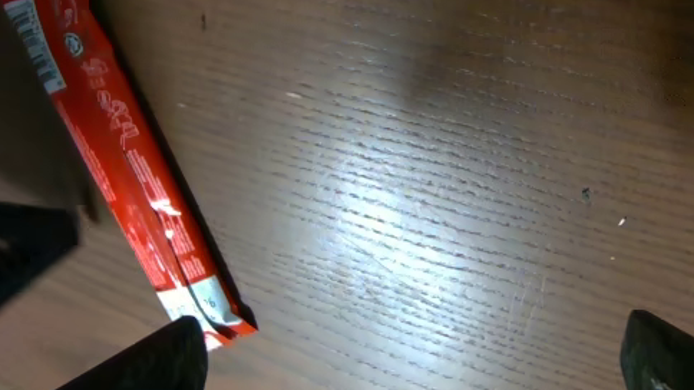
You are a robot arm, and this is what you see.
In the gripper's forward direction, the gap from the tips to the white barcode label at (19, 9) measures nine centimetres.
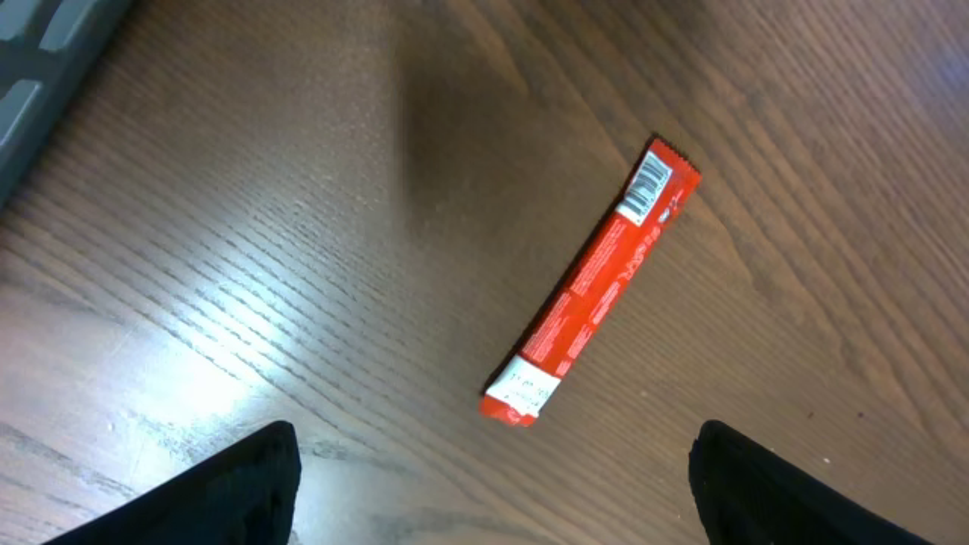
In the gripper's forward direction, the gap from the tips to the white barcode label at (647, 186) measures sixteen centimetres.
